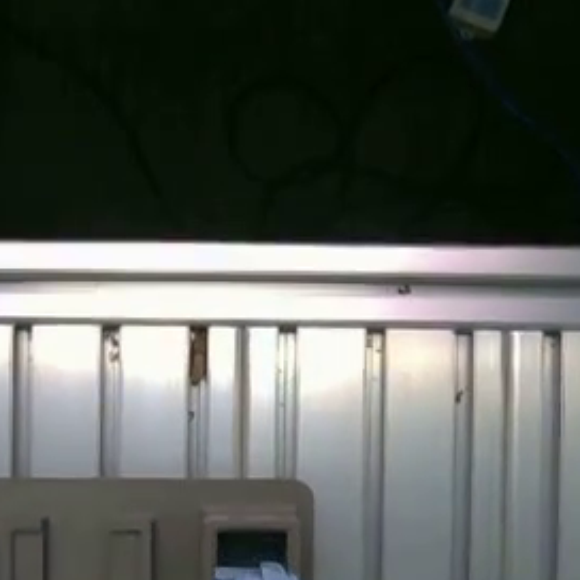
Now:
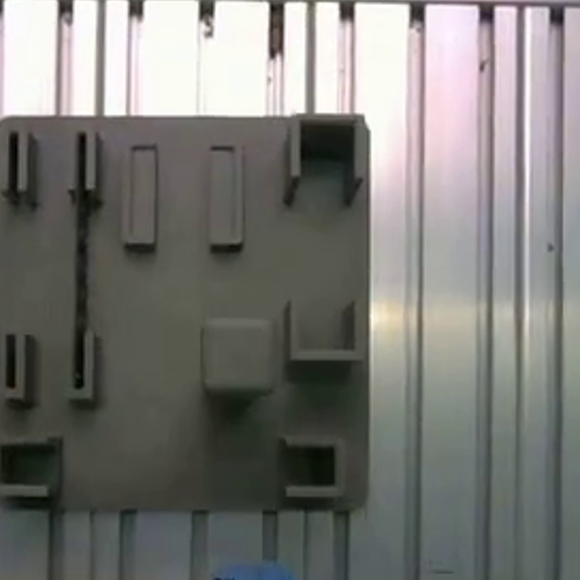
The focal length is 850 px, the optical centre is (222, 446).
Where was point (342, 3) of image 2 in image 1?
[281, 326]
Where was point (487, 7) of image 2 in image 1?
[463, 330]
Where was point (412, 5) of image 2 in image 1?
[369, 328]
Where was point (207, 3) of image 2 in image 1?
[111, 327]
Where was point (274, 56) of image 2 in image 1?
[196, 386]
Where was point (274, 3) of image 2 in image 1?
[195, 326]
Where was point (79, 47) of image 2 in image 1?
out of view
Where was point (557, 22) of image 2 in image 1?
[552, 349]
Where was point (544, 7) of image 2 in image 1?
[536, 330]
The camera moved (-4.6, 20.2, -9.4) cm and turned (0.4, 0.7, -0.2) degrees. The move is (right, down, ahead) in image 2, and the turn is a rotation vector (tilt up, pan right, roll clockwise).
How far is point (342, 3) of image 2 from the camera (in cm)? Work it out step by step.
Same point in image 1: (281, 326)
Lens distortion: small
Corrected for the turn = (281, 326) rotated by (-0.4, -0.7, 0.2) degrees = (271, 332)
Disparity in y = 332 - 3 = 329 px
Pixels from centre = 332 - 446 = -114 px
Depth = (focal length × move down - pixels from centre × move ahead) / disparity = (850 × 20.2 - (-114) × (-9.4)) / 329 = (17170 - 1071.6) / 329 = 16098.4 / 329 = 48.9 cm
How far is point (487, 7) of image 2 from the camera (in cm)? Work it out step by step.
Same point in image 1: (463, 330)
Lens distortion: too large to triangulate
Depth by eye ≈ 48.3 cm
